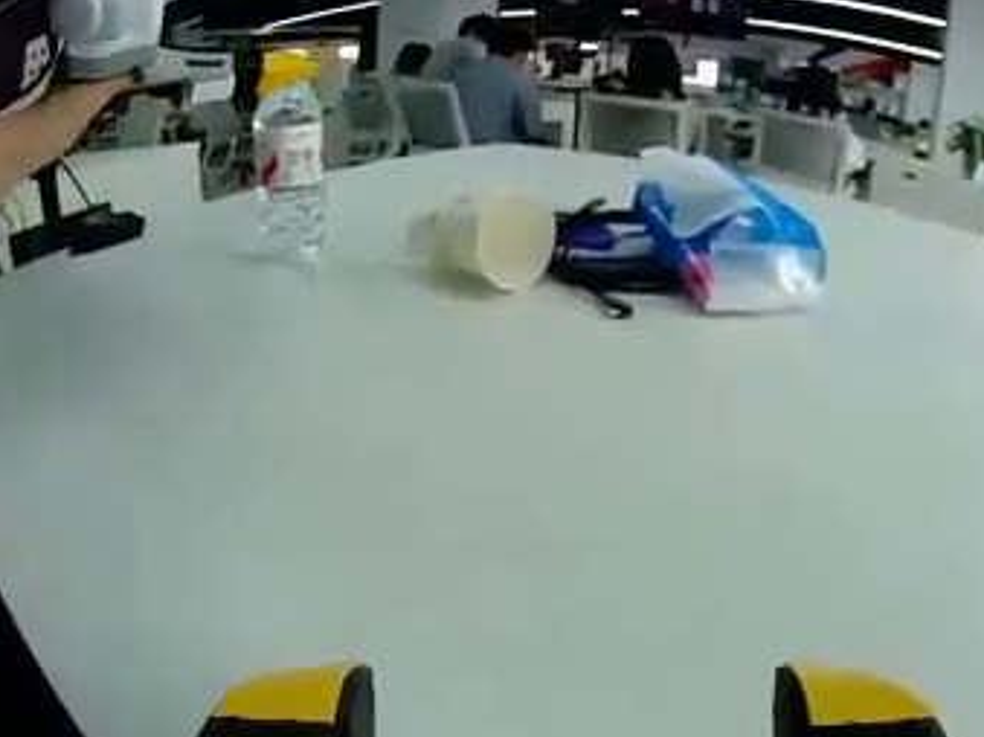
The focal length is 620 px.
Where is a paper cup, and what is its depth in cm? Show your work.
Pixel: (483, 233)
Edges: (469, 280), (494, 194)
Size in the image = sqrt((494 - 469)**2 + (280 - 194)**2) = 90 px
Real size ~ 6.1 cm
Distance from the camera = focal length * real size / size in the image = 620 * 6.1 / 90 = 42.0 cm
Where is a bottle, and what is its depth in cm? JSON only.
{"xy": [288, 158], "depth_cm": 44.4}
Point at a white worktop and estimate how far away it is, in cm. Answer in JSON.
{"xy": [738, 535], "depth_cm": 21.7}
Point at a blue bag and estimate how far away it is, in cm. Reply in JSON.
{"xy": [724, 239], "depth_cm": 38.8}
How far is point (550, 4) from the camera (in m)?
3.672
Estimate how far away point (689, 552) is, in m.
0.208
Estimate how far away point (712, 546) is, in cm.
21.1
